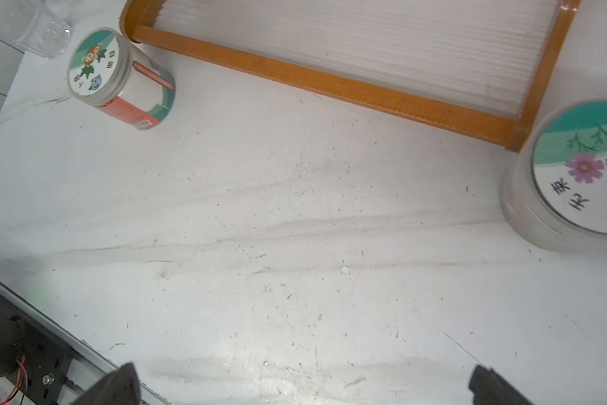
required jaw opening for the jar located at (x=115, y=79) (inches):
3.1
